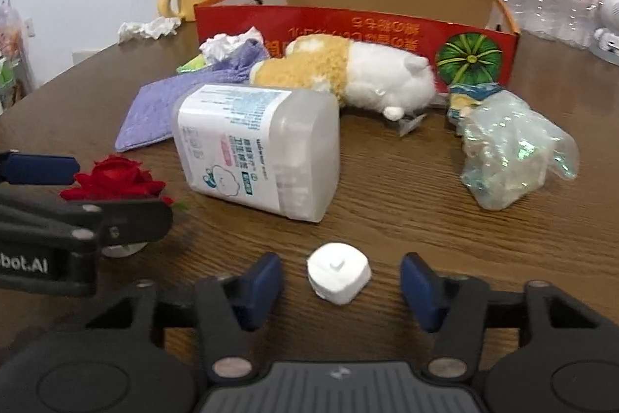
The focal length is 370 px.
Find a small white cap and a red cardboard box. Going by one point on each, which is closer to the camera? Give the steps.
Small white cap: pixel (339, 270), depth ~ 16.5 cm
Red cardboard box: pixel (468, 35), depth ~ 28.2 cm
Compare the depths: 16.5 < 28.2
Answer: small white cap
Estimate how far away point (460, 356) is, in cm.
5.9
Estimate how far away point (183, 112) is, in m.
0.177
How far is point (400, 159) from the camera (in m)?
0.249
